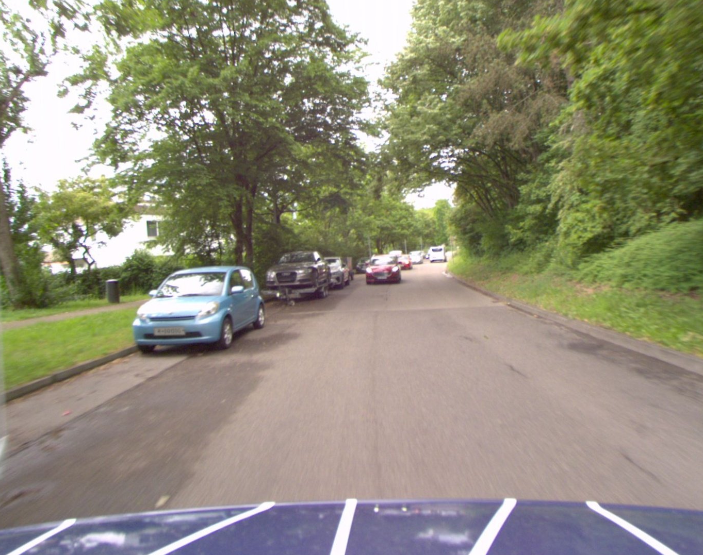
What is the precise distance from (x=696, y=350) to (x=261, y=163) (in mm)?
15728

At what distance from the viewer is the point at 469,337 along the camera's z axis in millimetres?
9415

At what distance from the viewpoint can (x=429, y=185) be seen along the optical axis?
102 ft

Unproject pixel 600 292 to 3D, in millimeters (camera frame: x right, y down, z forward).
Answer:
(5860, 348, 11131)

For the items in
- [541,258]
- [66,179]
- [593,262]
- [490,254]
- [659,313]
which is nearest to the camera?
[659,313]

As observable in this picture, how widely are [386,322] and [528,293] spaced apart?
510 centimetres

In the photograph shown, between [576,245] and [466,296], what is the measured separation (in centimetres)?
556

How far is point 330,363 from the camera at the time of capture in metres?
7.62

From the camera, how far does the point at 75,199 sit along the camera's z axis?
985 inches

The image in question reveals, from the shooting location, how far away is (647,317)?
26.8 ft

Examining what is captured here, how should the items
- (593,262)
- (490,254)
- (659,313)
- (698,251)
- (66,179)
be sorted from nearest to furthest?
(659,313) < (698,251) < (593,262) < (490,254) < (66,179)

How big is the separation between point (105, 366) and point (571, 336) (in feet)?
27.8

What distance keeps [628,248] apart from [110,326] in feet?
42.9

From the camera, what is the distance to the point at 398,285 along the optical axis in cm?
2550

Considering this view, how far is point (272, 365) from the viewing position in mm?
7657

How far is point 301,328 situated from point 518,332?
5017mm

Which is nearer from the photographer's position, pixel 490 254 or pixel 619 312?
pixel 619 312

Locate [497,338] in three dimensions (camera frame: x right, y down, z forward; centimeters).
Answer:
(287, 120, 930)

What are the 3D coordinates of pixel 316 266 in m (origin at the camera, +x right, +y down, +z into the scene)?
(-1.40, -0.45, 18.11)

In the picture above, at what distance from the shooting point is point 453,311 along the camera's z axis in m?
13.6

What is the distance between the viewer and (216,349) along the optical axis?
834 centimetres

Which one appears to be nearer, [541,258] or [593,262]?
[593,262]

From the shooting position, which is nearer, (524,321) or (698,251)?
(698,251)
